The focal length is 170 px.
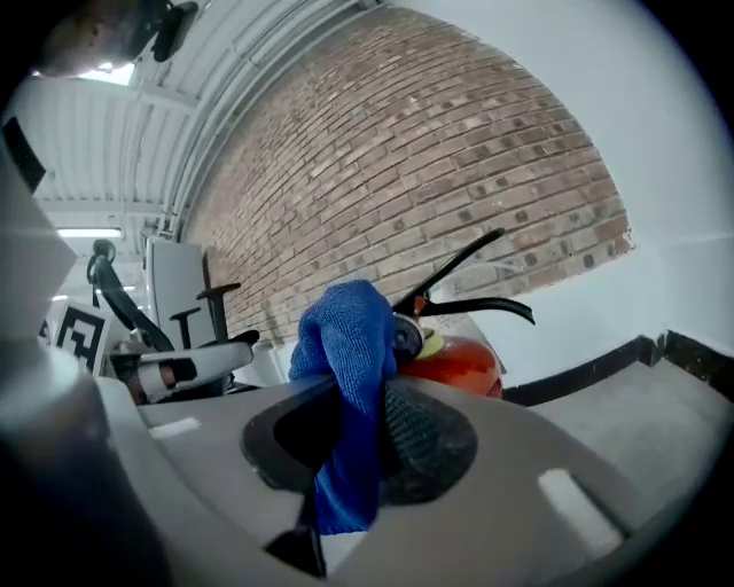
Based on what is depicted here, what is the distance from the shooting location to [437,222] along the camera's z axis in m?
0.476

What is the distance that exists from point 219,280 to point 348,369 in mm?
1670

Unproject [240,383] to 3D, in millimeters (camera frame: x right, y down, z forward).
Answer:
(-987, 757, 1084)

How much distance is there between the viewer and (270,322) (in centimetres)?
89.7

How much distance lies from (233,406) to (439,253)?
533 mm

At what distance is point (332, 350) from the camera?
0.308ft

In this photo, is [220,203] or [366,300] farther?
[220,203]

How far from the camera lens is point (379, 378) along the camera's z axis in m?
0.089

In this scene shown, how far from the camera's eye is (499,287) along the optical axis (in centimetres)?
41.6

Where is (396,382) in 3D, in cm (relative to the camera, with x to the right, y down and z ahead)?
(1.7, 5.3, 8.8)

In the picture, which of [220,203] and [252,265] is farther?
[220,203]

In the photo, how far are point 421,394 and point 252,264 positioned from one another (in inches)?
44.14

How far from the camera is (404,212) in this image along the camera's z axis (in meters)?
0.519

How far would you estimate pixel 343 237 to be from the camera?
2.053 ft

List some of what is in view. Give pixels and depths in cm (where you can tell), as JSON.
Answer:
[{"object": "cloth", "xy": [343, 343], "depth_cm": 9.2}, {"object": "fire extinguisher", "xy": [466, 360]}]

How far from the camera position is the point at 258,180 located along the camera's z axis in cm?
85.3

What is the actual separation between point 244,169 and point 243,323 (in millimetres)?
1105

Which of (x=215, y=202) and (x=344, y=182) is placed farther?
(x=215, y=202)
